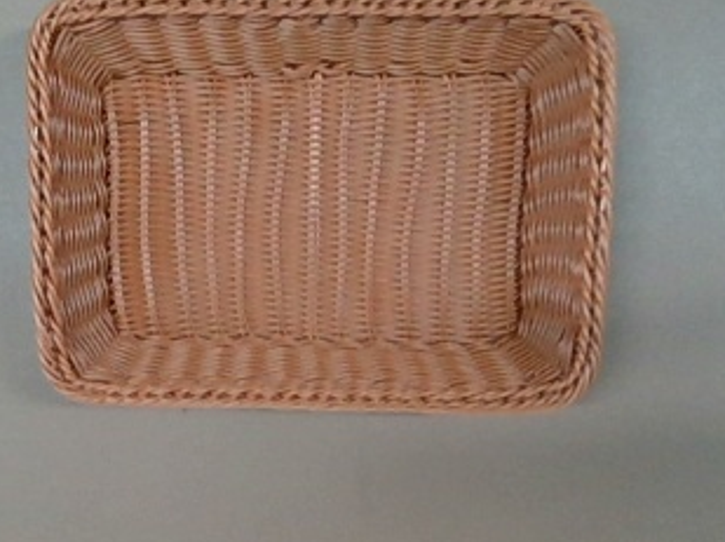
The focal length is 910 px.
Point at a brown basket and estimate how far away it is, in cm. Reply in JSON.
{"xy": [320, 8], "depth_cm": 53.0}
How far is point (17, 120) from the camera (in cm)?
60.3
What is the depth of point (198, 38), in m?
0.560
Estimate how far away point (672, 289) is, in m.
0.604
